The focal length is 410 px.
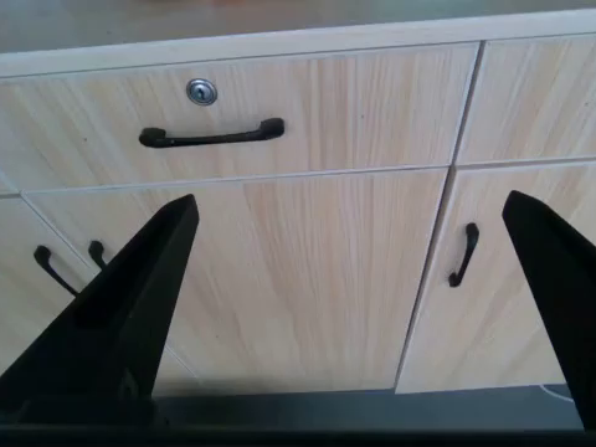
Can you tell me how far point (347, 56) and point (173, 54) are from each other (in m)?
0.136

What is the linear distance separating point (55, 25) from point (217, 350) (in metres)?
0.714

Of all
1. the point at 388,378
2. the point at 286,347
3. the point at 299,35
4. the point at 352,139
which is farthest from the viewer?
the point at 388,378

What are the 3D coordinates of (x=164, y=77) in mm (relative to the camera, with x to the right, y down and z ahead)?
(-107, -118, 335)

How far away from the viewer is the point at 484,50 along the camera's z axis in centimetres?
32.0

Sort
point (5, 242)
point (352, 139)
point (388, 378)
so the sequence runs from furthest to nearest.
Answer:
1. point (388, 378)
2. point (5, 242)
3. point (352, 139)

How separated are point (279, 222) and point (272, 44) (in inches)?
9.36

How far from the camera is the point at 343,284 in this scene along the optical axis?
0.659m

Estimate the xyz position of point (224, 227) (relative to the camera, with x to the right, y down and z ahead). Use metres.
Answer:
(-0.090, 0.006, 0.515)

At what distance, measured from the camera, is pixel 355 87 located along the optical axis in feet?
1.134

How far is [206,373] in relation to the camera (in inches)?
41.69

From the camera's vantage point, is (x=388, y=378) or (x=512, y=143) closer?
(x=512, y=143)

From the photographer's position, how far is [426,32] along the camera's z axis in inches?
12.08

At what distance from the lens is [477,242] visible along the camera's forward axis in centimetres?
56.5

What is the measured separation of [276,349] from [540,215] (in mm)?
872

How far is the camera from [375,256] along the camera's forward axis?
58.5 cm

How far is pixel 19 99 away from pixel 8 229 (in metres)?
0.225

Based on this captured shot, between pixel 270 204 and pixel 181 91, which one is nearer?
pixel 181 91

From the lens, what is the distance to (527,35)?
0.309 metres

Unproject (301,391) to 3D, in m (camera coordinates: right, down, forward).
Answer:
(0.013, 0.514, 1.240)

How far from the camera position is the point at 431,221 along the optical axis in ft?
1.691

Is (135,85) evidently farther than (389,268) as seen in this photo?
No

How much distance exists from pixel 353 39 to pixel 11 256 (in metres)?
0.531
